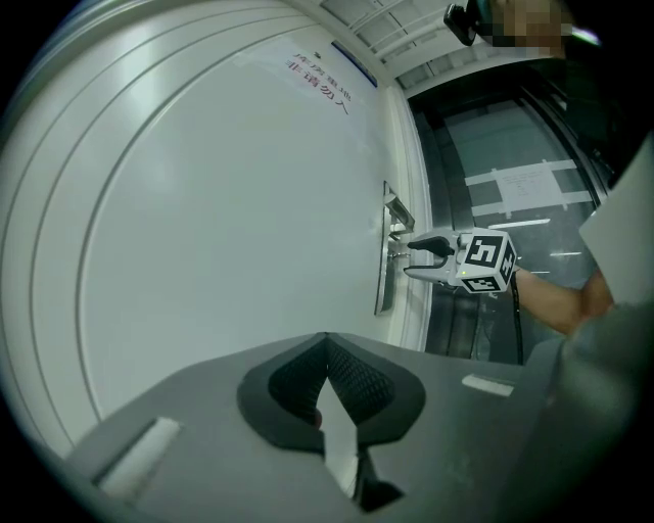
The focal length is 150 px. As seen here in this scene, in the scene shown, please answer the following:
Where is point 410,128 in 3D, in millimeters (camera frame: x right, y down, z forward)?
(369, -581, 510)

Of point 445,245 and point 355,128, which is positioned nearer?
point 445,245

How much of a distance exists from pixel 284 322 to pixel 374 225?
0.846 feet

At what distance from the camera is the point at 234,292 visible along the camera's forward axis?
14.6 cm

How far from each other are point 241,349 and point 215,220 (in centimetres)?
14.3

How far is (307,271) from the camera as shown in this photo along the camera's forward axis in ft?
0.676

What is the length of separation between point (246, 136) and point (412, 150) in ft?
1.927

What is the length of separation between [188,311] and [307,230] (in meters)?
0.168

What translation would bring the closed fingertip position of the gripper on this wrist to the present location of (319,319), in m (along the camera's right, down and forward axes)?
(-0.019, 0.035, 0.105)

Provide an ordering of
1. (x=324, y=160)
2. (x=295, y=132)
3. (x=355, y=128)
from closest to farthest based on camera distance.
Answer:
(x=295, y=132) → (x=324, y=160) → (x=355, y=128)

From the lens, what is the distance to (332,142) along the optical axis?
249mm

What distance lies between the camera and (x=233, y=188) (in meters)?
0.146

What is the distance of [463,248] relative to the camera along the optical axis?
21.7cm

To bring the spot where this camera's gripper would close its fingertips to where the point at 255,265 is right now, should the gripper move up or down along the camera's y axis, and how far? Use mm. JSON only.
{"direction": "up", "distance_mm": 46}

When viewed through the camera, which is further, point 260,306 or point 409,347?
point 409,347

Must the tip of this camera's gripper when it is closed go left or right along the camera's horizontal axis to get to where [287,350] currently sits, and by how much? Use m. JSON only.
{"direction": "left", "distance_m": 0.031}

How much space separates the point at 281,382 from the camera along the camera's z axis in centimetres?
6.2

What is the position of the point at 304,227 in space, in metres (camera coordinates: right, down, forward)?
(-0.031, -0.043, 0.205)

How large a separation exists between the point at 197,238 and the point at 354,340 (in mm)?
165

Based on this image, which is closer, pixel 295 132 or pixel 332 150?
pixel 295 132

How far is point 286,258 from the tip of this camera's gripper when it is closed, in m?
0.110

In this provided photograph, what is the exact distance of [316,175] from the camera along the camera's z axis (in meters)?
0.222

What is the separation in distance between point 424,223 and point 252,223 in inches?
18.40

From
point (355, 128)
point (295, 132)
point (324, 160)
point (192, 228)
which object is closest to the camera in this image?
point (192, 228)

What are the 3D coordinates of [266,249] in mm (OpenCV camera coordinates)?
(-70, -11, 171)

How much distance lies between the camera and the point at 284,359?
71 mm

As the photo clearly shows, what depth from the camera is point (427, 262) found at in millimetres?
402
